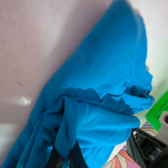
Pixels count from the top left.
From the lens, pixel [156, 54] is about 16 centimetres away.
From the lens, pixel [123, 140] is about 20 centimetres away.
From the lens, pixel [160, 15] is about 11 centimetres away.
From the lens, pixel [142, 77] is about 14 centimetres away.
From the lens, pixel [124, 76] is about 11 centimetres away.
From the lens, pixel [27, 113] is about 7 centimetres away.
